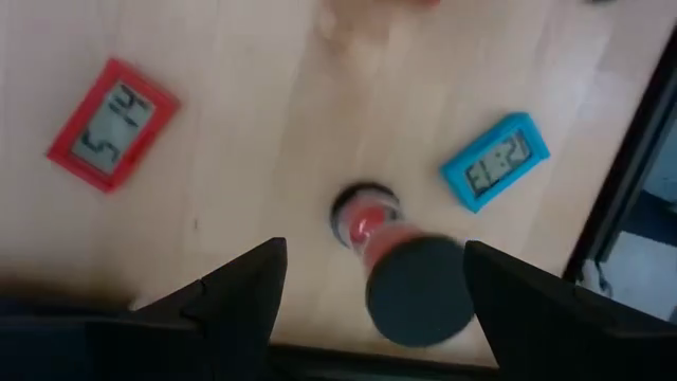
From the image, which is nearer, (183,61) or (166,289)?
(183,61)

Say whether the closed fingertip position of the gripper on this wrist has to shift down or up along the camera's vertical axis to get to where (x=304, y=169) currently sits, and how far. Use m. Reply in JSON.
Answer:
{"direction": "up", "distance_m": 0.034}

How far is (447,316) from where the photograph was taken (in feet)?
0.49

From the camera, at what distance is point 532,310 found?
0.07 metres

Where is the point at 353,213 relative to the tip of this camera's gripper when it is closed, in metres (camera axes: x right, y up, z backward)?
(-0.003, 0.008, -0.089)

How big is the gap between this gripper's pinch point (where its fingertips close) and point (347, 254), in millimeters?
123

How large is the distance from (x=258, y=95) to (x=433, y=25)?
4.36 inches

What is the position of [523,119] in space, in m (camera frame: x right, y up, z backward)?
(0.114, 0.047, -0.214)

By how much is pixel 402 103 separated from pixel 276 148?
0.268 ft

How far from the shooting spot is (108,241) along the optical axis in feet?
0.66

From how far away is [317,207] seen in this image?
21.8 centimetres

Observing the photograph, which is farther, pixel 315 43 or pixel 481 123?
pixel 481 123

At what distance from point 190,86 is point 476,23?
17.1 centimetres

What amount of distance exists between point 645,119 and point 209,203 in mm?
306

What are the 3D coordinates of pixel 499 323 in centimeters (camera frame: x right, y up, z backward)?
(3.9, -3.2, -8.5)

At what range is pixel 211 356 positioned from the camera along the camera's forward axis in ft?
0.20

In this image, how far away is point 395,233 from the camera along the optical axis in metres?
0.15

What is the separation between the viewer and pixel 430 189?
0.752ft

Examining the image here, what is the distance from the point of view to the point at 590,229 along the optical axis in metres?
0.26

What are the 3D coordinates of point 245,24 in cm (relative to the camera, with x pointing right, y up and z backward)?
(-5.2, 9.2, -18.4)

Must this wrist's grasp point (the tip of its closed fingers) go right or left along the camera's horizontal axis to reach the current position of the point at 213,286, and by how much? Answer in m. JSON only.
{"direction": "left", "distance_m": 0.037}

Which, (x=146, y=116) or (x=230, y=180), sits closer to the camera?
(x=146, y=116)

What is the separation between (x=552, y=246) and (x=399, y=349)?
142mm

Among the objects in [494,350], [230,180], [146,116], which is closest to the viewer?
[494,350]

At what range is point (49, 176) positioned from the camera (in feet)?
0.61

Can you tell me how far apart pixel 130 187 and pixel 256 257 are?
14.6 centimetres

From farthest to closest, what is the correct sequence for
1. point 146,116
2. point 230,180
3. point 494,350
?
point 230,180 → point 146,116 → point 494,350
